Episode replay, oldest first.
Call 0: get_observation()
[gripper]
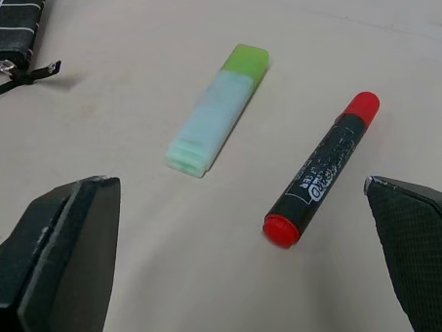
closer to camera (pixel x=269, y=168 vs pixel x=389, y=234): Pixel x=389, y=234
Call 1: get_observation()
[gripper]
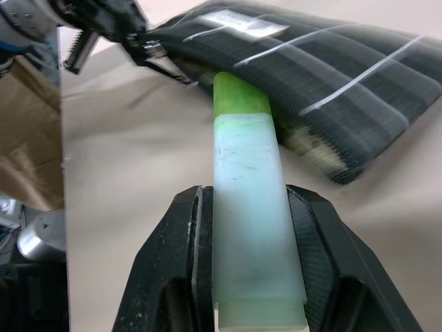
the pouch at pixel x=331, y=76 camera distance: 13.1 centimeters
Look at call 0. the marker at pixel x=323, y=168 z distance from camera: 19.2 centimeters
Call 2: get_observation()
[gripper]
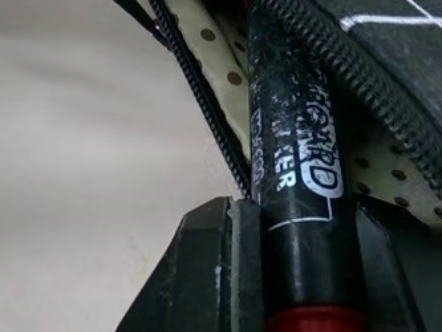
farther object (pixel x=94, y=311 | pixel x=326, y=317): Pixel x=94, y=311
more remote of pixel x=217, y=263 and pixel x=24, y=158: Pixel x=24, y=158
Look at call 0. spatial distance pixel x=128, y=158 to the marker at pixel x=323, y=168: 10.4 centimeters
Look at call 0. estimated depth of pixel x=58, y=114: 23.7 centimeters
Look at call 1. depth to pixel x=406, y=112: 12.6 centimeters
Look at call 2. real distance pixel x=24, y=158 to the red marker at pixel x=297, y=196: 15.2 centimeters
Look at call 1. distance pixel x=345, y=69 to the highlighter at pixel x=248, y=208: 9.9 centimeters
